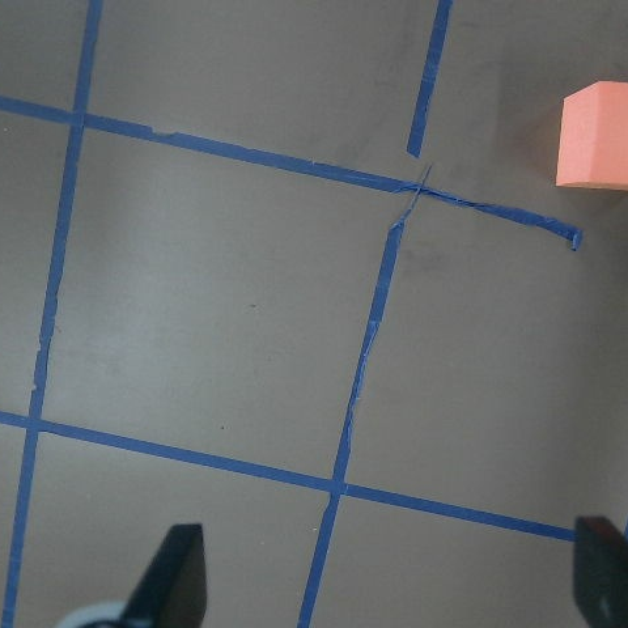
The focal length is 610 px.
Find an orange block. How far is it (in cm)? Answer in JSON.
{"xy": [620, 127], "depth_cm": 37.9}
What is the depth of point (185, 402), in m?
0.474
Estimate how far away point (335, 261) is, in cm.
45.5
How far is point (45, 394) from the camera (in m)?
0.476
